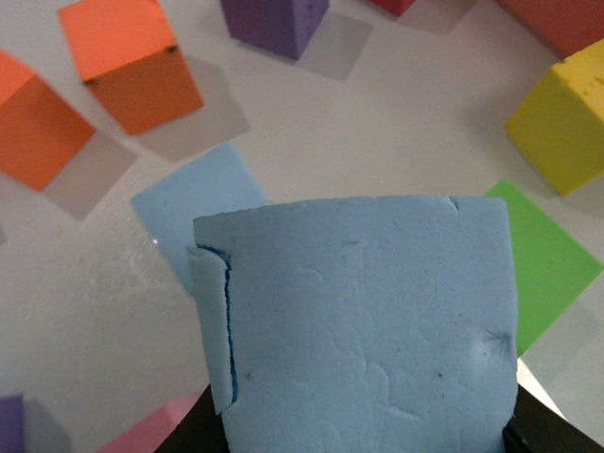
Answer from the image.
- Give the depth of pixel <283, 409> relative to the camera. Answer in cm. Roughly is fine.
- Looks like 6cm.
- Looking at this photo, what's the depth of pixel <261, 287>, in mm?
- It's 67mm away.
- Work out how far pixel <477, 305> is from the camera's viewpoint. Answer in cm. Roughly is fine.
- 7cm from the camera.
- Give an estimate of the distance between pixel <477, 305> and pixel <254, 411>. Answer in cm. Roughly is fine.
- My estimate is 4cm.
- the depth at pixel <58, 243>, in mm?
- The depth is 254mm.
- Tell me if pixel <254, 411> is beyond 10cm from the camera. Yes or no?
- No
